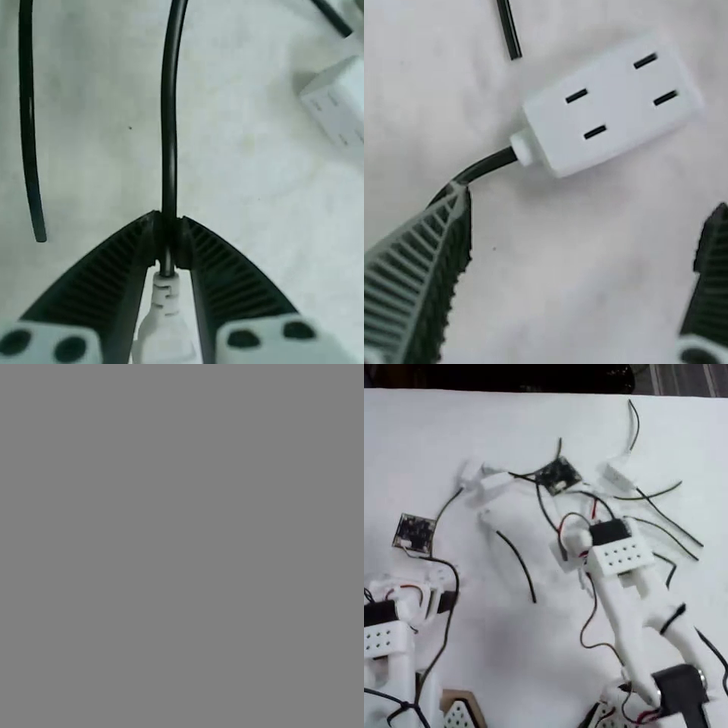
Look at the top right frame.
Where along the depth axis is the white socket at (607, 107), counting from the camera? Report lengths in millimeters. 130 mm
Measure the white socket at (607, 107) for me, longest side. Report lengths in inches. 1.8 in
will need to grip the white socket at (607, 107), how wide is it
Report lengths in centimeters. 2.7 cm
